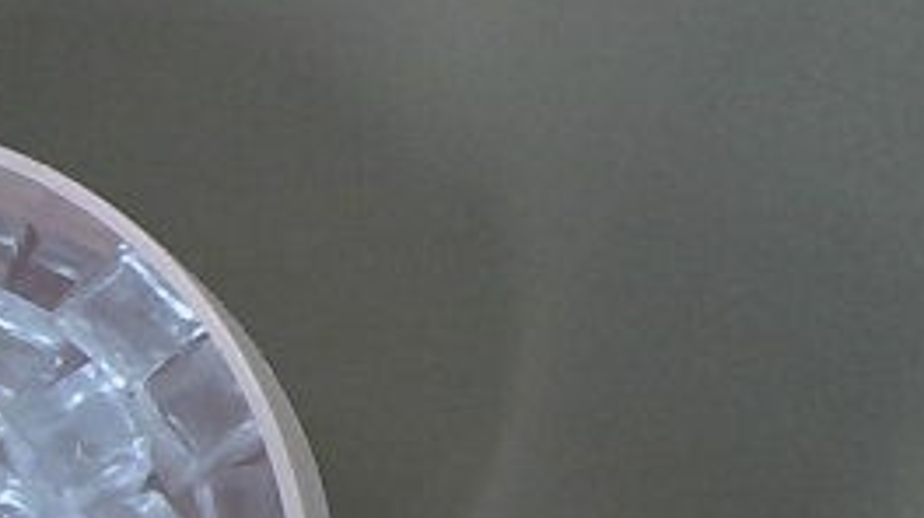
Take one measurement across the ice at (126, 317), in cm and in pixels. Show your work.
Physical size ≈ 2.2 cm
Endpoints: (93, 277), (162, 361)
Size in pixels = √((162 - 93)² + (361 - 277)²) = 109 px
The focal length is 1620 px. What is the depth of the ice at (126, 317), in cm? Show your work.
Depth = focal length × physical size / size in pixels = 1620 × 2.2 / 109 = 32.7 cm
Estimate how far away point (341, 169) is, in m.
0.405
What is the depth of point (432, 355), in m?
0.398
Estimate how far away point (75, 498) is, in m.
0.347
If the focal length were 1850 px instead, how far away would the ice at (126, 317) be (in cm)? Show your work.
Depth = focal length × physical size / size in pixels = 1850 × 2.2 / 109 = 37.3 cm
